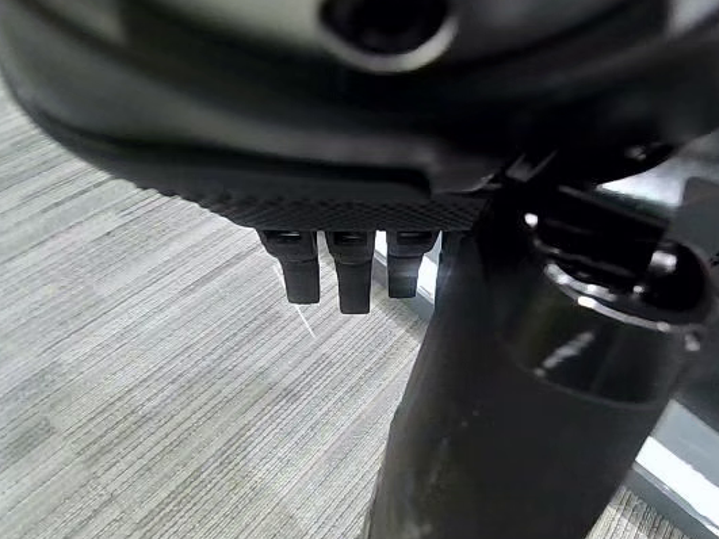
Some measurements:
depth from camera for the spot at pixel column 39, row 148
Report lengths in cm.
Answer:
74.5 centimetres
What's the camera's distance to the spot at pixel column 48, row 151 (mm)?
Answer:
743 millimetres
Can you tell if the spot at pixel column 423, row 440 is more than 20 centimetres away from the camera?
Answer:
No
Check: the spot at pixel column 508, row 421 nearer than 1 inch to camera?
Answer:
No
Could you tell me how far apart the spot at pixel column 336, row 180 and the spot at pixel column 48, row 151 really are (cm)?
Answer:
87.5 centimetres
